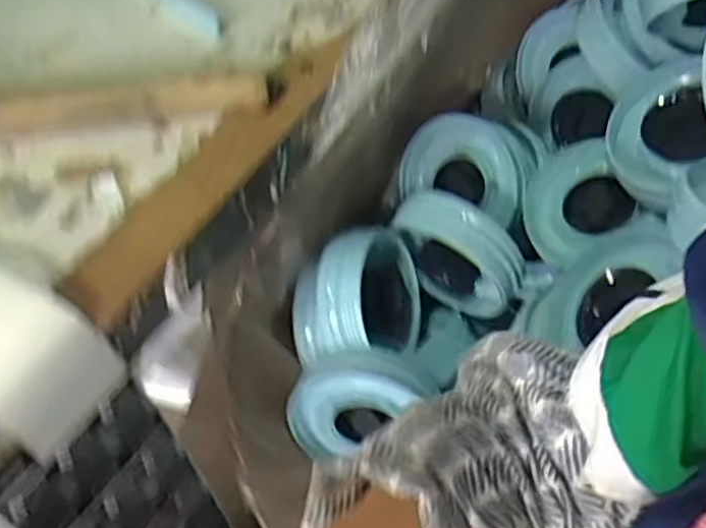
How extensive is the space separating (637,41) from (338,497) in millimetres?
565

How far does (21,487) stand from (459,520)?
0.240 m

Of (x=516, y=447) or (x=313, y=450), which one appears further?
(x=313, y=450)

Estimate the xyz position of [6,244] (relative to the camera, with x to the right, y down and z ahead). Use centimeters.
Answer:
(-21.3, -1.2, 44.6)

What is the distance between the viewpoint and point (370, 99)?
22.08 inches

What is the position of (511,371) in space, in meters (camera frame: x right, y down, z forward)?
(0.074, 0.051, 0.324)

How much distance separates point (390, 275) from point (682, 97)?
11.94 inches

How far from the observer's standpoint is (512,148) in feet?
2.211

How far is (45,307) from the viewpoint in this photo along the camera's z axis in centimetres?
39.6

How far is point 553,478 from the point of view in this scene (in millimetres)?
302

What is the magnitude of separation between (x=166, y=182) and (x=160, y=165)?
0.017 meters

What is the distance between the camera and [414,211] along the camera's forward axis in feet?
2.085

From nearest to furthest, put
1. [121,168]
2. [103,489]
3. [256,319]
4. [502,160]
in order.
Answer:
[103,489] → [121,168] → [256,319] → [502,160]

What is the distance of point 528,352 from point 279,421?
341 millimetres

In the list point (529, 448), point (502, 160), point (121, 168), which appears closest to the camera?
point (529, 448)

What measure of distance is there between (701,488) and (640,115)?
0.456 meters

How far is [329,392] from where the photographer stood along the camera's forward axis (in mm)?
595

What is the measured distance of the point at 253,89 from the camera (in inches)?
20.00

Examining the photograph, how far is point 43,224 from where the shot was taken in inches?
18.08

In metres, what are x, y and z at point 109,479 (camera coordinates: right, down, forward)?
(-0.147, 0.131, 0.429)

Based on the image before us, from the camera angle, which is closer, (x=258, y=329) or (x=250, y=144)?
(x=250, y=144)

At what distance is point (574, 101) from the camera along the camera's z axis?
743 mm

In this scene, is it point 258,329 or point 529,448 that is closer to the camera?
point 529,448
